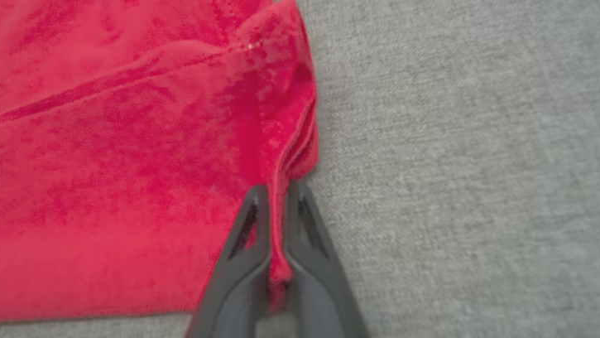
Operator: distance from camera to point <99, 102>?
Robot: The camera is separated from point <99, 102> by 11.4 centimeters.
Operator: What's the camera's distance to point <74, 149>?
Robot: The distance between the lens and point <74, 149> is 11.6 centimeters.
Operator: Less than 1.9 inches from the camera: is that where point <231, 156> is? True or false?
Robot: False
